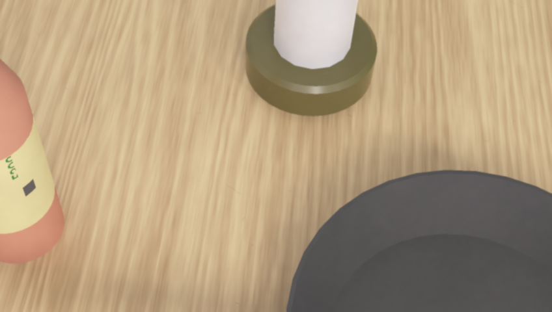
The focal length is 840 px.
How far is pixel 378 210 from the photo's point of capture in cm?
57.1

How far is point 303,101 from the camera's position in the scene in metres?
0.64

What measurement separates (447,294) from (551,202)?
0.10 meters

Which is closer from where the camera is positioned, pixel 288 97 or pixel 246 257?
pixel 246 257

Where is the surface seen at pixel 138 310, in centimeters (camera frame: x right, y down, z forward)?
(-9.1, 10.2, 55.5)

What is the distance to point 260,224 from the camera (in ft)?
1.96

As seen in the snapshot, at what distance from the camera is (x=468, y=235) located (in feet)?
1.95

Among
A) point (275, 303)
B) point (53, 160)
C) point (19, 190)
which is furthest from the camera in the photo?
point (53, 160)

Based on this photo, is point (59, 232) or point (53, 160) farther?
point (53, 160)

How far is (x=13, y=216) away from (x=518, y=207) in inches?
13.27

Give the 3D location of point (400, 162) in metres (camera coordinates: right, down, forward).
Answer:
(0.094, 0.005, 0.635)

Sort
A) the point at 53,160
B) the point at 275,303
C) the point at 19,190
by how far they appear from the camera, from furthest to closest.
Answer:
1. the point at 53,160
2. the point at 275,303
3. the point at 19,190

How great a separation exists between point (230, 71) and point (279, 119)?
6.3 cm

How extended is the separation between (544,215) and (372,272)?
0.12 meters

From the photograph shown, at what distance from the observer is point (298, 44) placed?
623 millimetres

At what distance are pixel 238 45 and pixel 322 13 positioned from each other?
12.3cm

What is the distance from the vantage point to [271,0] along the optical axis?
0.73m

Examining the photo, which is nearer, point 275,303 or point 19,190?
point 19,190

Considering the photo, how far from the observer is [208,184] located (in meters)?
0.62

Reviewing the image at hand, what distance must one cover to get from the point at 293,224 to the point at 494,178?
14.4 cm

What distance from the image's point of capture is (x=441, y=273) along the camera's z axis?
22.68 inches

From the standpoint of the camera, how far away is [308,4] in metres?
0.59

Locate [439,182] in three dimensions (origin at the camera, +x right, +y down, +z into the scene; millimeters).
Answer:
(113, 18, 578)
